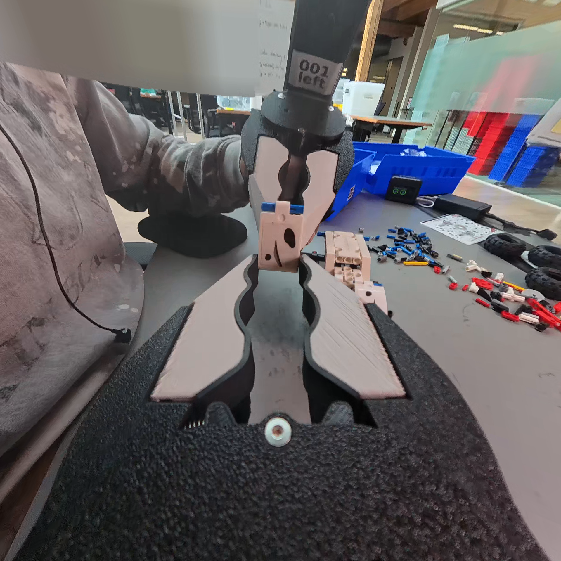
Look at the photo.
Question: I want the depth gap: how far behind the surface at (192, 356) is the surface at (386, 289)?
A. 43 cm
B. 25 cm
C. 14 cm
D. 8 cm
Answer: B.

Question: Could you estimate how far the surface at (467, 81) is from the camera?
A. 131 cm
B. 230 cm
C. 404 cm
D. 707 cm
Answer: C.

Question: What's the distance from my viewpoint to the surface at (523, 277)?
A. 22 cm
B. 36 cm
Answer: B.

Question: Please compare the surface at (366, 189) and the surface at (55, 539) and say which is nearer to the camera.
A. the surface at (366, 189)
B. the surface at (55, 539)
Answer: B.

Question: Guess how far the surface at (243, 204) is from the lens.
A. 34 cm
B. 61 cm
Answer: A.

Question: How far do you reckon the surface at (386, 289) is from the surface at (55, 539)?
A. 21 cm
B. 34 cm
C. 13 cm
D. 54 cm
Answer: B.

